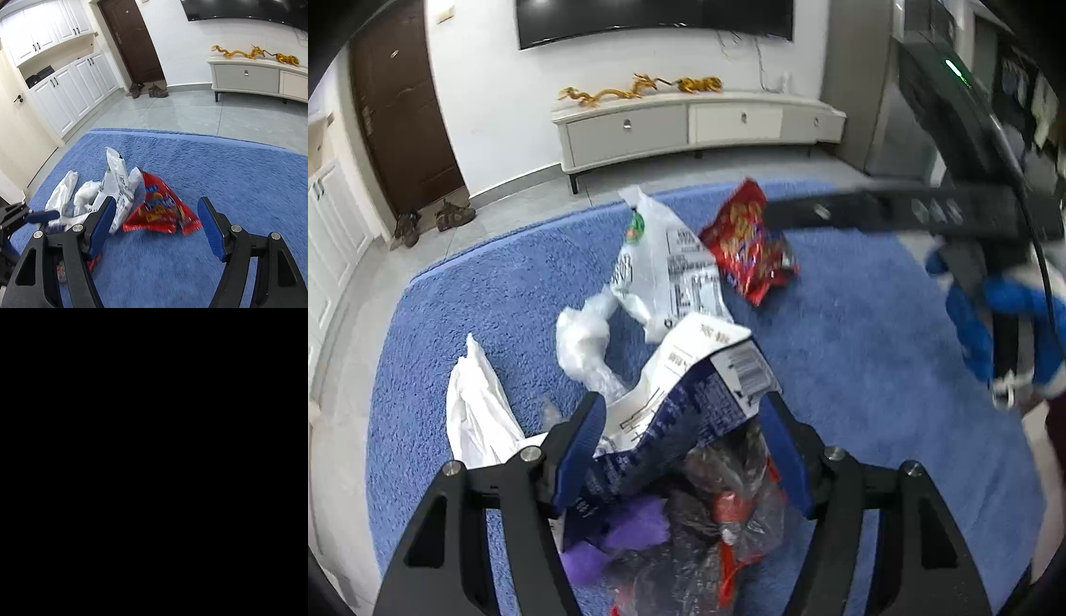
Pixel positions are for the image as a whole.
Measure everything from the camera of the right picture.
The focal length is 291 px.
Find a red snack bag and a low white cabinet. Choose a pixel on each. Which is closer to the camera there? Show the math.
Red snack bag: pixel (748, 247), depth: about 19.6 cm
Low white cabinet: pixel (687, 128), depth: about 123.5 cm
Depths: 19.6 < 123.5
Closer to the camera: red snack bag
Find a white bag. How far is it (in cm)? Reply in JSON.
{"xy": [474, 417], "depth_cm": 14.5}
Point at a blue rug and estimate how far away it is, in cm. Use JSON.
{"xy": [853, 341], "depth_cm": 19.8}
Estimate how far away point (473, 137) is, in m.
1.008
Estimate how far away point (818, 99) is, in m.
1.500
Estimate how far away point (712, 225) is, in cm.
21.0
